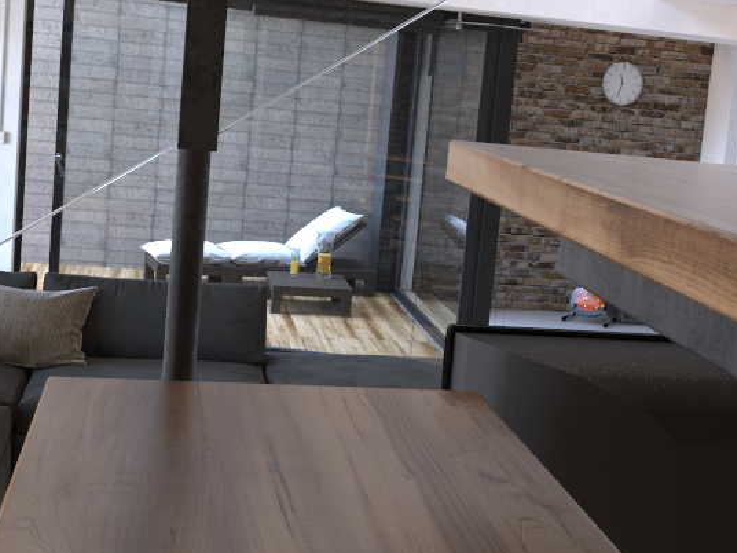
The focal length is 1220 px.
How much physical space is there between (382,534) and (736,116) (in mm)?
9743

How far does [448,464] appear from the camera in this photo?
737 millimetres

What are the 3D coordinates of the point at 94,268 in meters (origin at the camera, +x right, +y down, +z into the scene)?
(-1.59, -0.05, 7.28)

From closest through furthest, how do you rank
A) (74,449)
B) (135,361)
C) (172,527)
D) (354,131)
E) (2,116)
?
1. (172,527)
2. (74,449)
3. (2,116)
4. (135,361)
5. (354,131)

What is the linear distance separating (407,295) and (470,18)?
5.29 feet

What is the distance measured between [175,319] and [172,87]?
18cm

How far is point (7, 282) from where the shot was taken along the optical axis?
17.5 ft

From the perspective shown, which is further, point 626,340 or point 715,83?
point 715,83

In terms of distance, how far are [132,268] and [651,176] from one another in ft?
22.1

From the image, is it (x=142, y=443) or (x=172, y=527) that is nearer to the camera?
(x=172, y=527)

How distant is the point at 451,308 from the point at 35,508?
6.44 metres

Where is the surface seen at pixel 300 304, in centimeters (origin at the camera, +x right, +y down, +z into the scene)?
(-39, 16, 715)

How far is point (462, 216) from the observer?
273 inches

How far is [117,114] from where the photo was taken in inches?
35.1

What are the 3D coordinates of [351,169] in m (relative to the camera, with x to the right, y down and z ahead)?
(-0.10, -0.61, 6.98)

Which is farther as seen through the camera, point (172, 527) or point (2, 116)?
point (2, 116)

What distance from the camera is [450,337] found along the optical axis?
963 millimetres

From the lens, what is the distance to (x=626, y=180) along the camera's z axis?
25.2 inches

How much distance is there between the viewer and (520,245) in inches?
400

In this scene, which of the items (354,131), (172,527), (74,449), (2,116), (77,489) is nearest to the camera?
(172,527)

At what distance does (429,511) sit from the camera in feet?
2.15

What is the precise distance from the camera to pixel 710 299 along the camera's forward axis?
0.44 m

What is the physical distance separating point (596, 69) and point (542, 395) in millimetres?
9410
